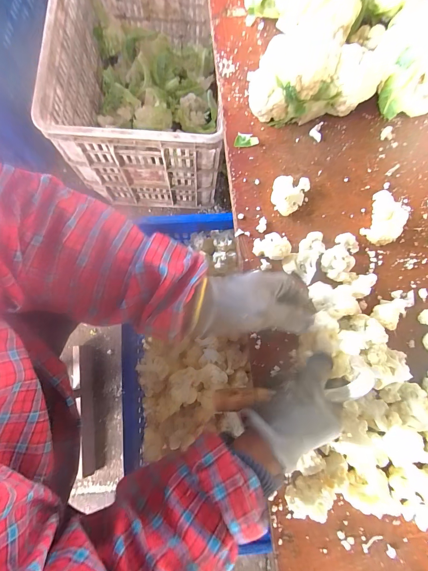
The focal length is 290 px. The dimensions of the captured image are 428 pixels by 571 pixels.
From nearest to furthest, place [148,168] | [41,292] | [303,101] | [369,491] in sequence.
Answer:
1. [41,292]
2. [369,491]
3. [303,101]
4. [148,168]

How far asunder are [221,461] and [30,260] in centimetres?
24.4

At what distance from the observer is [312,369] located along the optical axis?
11.88 inches

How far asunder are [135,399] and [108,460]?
0.306 meters

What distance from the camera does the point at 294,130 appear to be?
17.96 inches

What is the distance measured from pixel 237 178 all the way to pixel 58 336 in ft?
1.211

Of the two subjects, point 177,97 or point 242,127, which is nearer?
point 242,127

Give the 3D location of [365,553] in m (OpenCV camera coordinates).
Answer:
(0.181, 0.321, 0.346)

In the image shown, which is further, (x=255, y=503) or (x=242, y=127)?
(x=242, y=127)

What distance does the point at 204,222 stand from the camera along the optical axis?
50.9 centimetres

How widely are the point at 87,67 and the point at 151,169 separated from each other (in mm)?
323

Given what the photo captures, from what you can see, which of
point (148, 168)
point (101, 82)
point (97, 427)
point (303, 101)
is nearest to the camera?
point (303, 101)

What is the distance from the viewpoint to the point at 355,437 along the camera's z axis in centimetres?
32.7

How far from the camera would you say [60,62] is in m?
0.574

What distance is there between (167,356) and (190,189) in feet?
1.385

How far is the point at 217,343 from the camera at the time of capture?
488 mm

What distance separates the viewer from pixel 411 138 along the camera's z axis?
465mm

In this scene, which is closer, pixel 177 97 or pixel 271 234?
pixel 271 234

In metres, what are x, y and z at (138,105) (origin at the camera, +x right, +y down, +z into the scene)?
(-0.193, -0.460, 0.741)

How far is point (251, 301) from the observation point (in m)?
0.277

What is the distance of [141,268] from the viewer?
0.844 feet

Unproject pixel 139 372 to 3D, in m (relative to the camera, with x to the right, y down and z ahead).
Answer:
(-0.125, 0.146, 0.485)

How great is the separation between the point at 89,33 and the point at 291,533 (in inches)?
41.31
